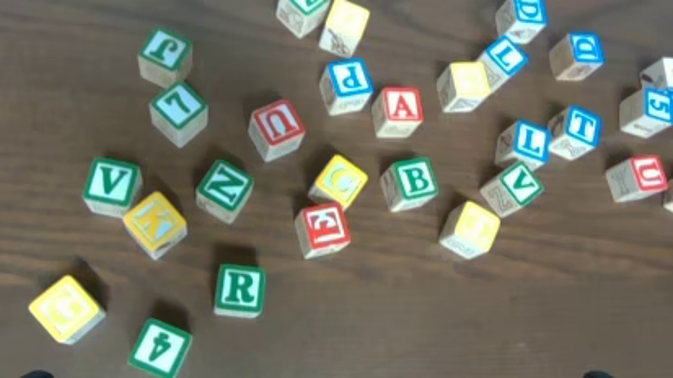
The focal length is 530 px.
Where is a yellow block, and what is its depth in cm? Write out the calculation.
Position in the image: (67, 308)
Edge pixels: (47, 289), (86, 333)
Apparent size = √((86 - 47)² + (333 - 289)²) = 59 px
Physical size ≈ 3.5 cm
Distance from the camera = focal length · physical size / apparent size = 530 · 3.5 / 59 = 31.4 cm
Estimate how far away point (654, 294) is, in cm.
44.4
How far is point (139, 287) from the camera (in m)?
0.360
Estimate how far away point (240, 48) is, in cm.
42.7
